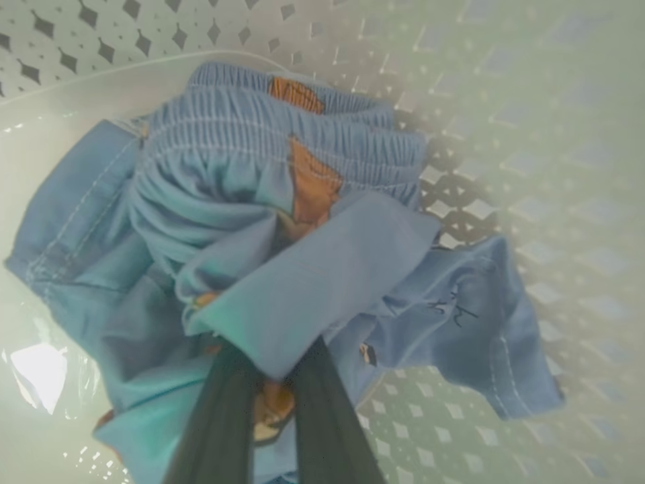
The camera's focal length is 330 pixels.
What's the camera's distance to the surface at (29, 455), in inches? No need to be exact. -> About 7 inches
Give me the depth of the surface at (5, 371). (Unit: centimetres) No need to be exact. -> About 18 centimetres
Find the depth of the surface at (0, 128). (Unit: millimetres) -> About 125 millimetres
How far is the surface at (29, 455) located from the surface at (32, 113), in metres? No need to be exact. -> About 0.22 metres
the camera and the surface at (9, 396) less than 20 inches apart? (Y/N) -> Y
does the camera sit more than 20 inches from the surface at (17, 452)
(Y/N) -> N
